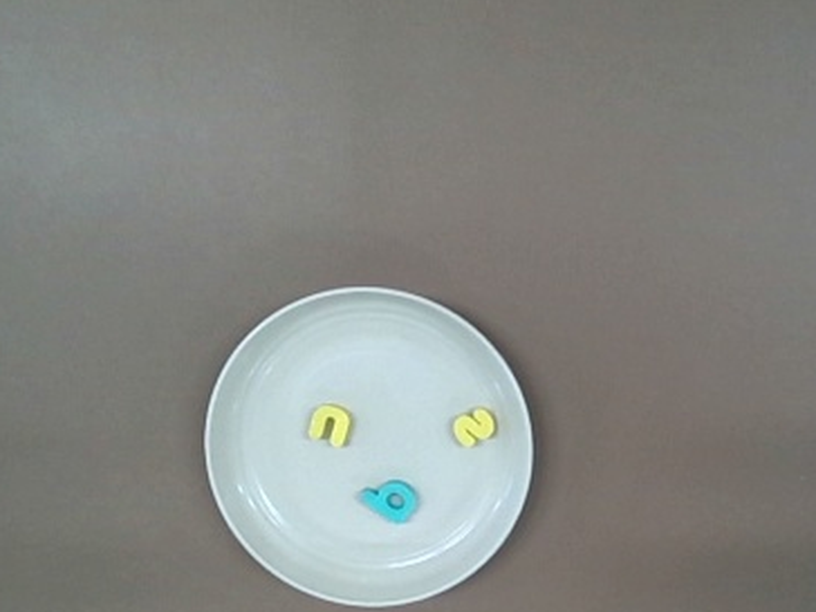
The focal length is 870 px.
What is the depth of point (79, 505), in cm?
56.7
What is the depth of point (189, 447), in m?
0.557
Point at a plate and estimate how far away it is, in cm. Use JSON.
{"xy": [371, 424], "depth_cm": 54.4}
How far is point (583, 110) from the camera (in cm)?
50.9
